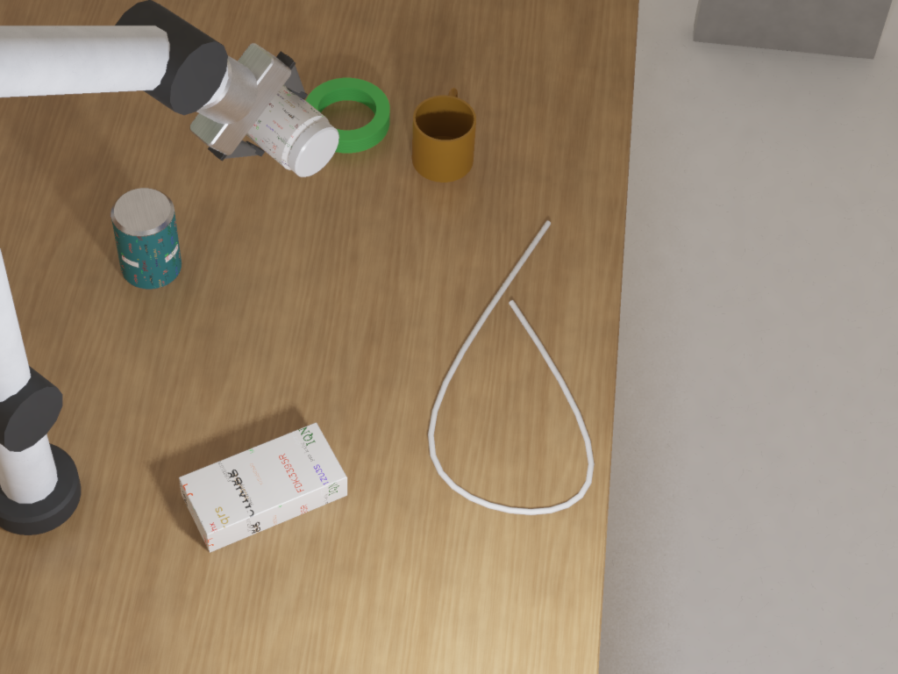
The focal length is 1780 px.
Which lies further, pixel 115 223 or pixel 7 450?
pixel 115 223

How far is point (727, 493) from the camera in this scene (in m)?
2.98

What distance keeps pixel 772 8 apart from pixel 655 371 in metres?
0.85

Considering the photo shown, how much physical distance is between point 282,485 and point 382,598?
0.17m

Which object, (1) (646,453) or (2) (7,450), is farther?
(1) (646,453)

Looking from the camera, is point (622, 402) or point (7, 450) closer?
point (7, 450)

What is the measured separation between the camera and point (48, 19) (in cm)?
242.7

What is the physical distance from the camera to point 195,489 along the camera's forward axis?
195.2cm

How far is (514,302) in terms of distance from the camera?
216.1 centimetres

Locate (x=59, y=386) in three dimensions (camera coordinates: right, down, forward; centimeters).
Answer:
(-45.4, 5.8, 207.3)

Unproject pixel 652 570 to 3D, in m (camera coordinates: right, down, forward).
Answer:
(0.331, 0.378, 2.894)

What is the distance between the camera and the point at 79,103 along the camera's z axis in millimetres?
2338

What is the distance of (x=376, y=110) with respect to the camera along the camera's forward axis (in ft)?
7.60

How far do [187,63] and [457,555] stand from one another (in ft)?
2.05

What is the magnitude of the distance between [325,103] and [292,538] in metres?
0.65

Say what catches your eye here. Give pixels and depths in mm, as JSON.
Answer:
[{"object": "mug", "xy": [444, 138], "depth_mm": 2318}]

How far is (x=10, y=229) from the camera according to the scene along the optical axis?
2209mm

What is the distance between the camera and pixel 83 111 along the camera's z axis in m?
2.33
